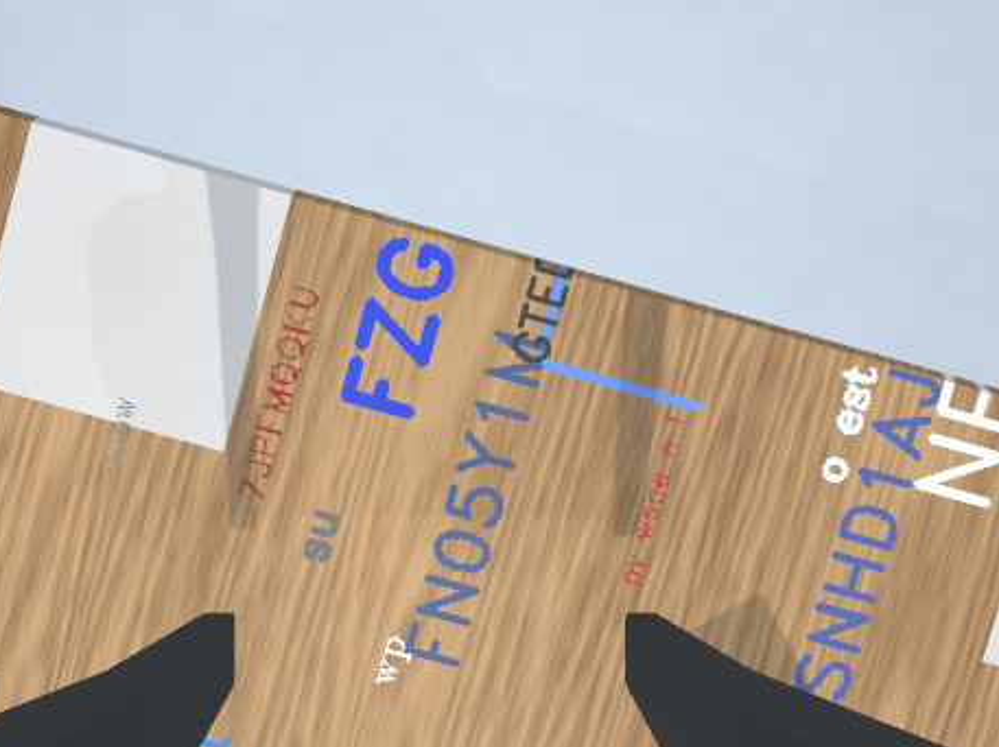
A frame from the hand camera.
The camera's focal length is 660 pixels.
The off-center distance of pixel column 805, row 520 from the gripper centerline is 8.6 cm to the right.
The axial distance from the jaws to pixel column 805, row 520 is 1.4 cm.
